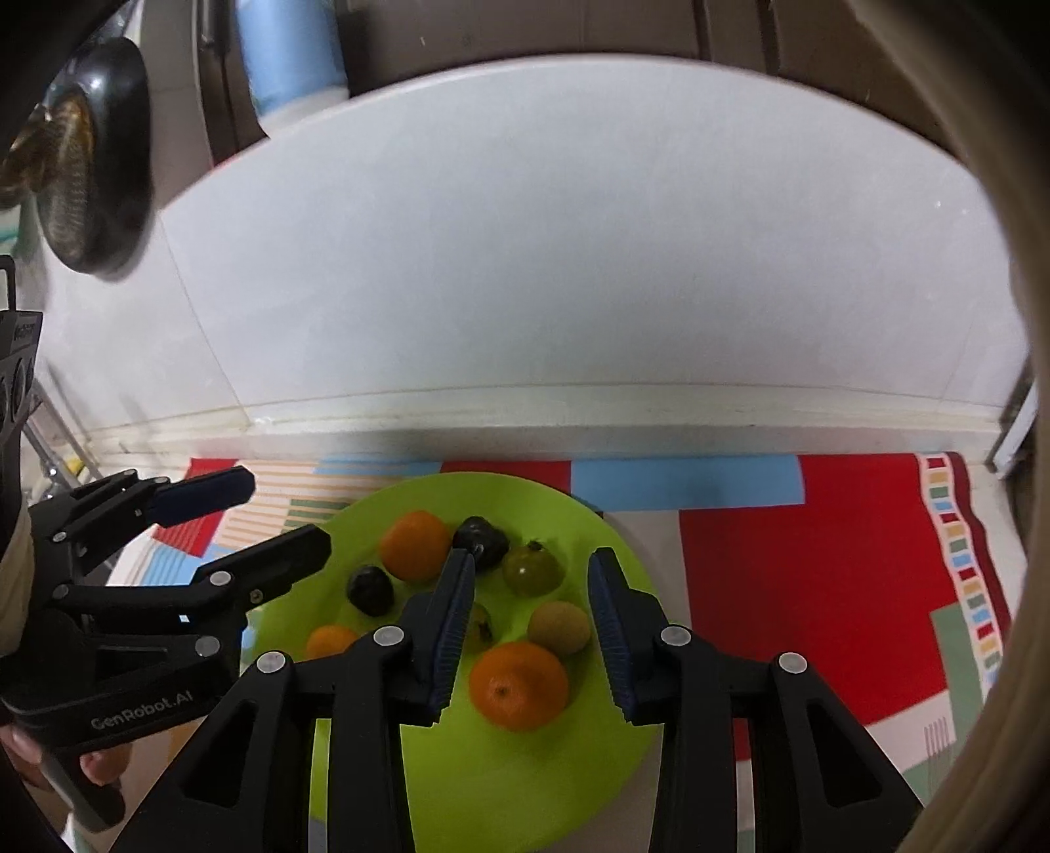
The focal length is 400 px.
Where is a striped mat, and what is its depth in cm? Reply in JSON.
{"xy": [819, 558], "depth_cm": 19.1}
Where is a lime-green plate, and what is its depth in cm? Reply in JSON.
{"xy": [498, 788], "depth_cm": 12.8}
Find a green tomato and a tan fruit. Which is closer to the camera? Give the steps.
Green tomato: at (533, 569), depth: about 19.4 cm
Tan fruit: at (558, 628), depth: about 16.7 cm
Comparison: 16.7 < 19.4
Closer: tan fruit
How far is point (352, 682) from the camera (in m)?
0.057
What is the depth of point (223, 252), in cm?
18.2
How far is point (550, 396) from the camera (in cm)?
24.5
